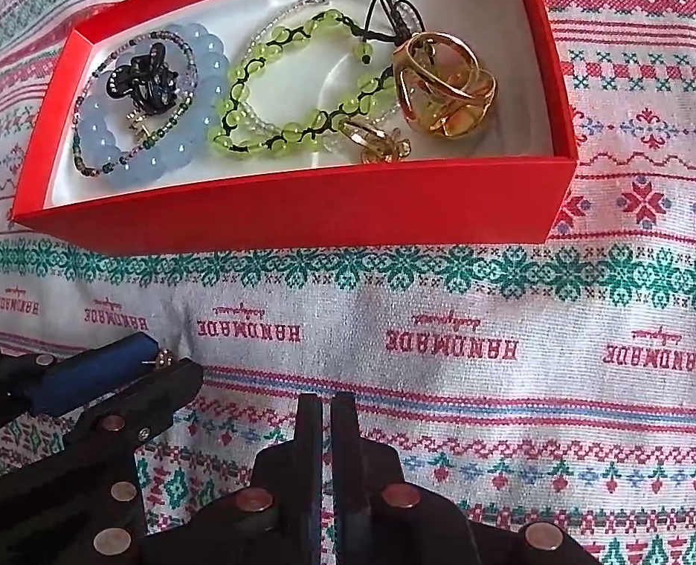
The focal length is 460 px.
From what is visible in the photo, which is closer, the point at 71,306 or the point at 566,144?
the point at 566,144

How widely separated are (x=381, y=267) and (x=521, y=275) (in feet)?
0.147

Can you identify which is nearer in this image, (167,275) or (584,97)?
(584,97)

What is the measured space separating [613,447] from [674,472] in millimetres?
27

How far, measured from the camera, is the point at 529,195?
104 millimetres

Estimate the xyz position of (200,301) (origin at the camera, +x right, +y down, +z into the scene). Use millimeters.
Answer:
(-55, 7, 165)

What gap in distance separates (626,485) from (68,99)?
0.253m

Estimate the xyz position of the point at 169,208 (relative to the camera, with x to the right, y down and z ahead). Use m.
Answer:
(-0.052, -0.022, 0.125)

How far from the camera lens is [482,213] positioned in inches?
4.65

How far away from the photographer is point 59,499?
0.094 meters

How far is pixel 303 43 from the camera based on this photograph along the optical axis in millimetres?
135

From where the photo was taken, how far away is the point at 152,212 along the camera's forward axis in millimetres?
129

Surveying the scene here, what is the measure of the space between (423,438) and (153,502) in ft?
0.361

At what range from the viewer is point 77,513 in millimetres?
90

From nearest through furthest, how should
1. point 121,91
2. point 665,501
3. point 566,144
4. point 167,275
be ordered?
point 566,144 < point 665,501 < point 121,91 < point 167,275

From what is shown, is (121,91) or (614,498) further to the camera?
(121,91)

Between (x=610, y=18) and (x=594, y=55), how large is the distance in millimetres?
24

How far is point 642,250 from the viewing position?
0.398 ft

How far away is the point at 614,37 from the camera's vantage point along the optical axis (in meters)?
0.141

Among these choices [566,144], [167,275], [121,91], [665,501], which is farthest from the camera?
[167,275]

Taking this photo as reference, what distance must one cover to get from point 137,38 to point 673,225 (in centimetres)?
20.3

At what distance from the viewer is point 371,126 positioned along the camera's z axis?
0.122m

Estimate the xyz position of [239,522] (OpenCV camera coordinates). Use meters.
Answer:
(-0.019, 0.042, 0.071)
